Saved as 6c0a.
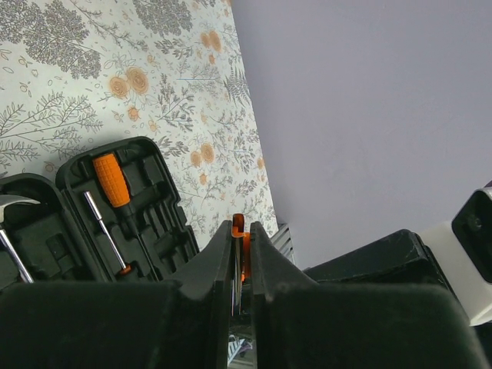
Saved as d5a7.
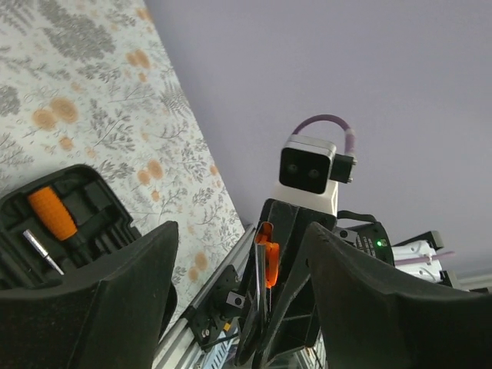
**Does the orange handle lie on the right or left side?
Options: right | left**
left

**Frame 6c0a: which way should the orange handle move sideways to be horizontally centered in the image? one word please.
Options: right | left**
right

